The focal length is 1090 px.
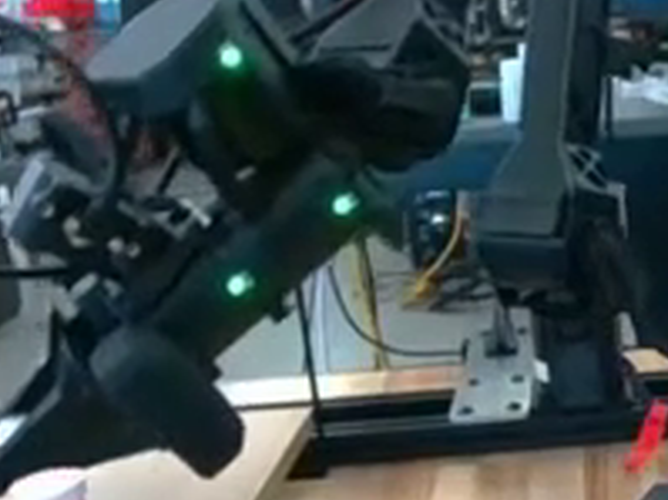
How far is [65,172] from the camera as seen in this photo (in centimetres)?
47.6

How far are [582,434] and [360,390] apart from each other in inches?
6.95

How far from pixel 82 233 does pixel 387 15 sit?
18.1cm

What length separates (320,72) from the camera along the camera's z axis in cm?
50.8

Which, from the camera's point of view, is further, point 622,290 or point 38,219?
point 622,290

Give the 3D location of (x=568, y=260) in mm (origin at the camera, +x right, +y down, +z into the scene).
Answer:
(137, 5, 629)

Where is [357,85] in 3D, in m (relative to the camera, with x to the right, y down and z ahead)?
(0.013, -0.073, 0.509)

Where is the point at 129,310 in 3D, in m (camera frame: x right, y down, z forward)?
(-0.081, 0.026, 0.483)

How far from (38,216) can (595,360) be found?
1.116ft

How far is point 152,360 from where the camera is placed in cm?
44.7

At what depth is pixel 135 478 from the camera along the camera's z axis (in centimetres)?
60.2

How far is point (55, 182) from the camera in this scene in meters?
0.473

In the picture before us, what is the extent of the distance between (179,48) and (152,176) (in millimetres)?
57

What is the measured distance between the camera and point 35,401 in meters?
0.514

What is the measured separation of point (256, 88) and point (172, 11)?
47 mm

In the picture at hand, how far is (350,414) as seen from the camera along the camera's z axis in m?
0.721

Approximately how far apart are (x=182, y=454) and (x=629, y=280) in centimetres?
31.7

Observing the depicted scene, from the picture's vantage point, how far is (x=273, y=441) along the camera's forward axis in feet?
2.064

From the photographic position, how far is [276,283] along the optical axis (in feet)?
1.649
